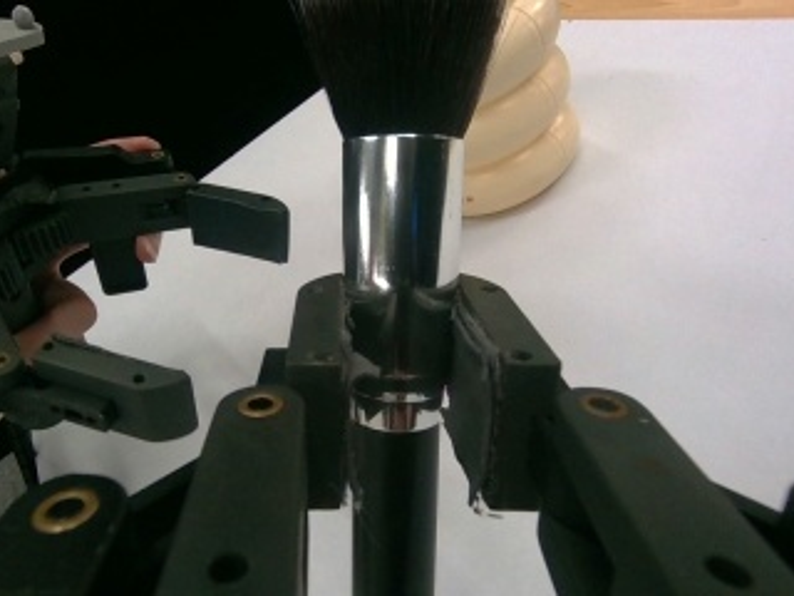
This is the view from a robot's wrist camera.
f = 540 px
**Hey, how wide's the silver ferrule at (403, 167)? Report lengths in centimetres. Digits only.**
1.9

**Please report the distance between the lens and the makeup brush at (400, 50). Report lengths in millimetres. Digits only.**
76

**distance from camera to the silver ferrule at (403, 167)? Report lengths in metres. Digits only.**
0.083

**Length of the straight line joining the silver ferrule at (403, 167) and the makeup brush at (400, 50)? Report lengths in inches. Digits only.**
0.6

